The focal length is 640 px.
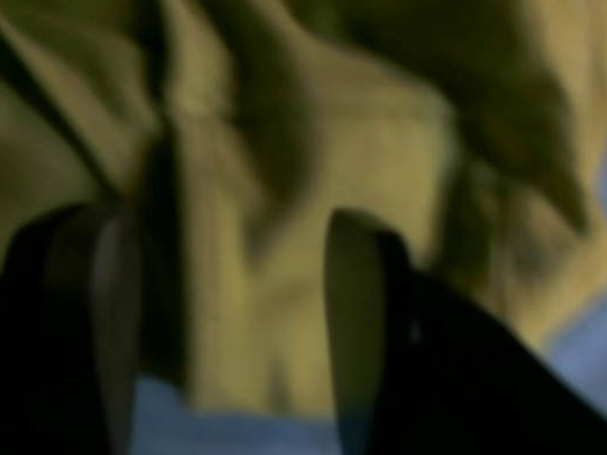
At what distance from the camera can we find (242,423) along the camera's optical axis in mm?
189

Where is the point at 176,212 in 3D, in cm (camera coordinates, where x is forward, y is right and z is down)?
(16.6, -3.4, -0.4)

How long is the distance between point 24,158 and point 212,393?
0.08 metres

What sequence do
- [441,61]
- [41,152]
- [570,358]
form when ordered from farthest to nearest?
[570,358] > [441,61] > [41,152]

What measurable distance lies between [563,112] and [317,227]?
77 millimetres

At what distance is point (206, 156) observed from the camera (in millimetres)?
166

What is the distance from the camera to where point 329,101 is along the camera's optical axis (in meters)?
0.17

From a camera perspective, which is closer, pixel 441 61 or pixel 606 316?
pixel 441 61

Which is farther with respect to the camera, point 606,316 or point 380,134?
point 606,316

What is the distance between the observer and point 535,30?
184 mm

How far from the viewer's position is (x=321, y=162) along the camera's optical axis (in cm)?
17.3

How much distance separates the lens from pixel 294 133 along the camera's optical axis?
17.2cm

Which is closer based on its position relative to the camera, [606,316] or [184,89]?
[184,89]

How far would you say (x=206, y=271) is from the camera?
16.0cm

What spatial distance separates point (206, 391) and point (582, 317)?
0.500ft

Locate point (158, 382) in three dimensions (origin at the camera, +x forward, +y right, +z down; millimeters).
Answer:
(181, -43, 46)

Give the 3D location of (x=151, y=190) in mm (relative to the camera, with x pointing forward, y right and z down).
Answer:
(166, -41, -10)

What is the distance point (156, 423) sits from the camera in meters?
0.18

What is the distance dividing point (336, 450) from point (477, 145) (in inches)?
4.05

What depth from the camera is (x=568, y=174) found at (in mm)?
196

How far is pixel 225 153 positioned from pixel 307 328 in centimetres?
5.3

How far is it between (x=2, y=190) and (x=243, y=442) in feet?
0.33

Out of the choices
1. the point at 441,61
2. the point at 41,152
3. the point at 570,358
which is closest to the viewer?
the point at 41,152
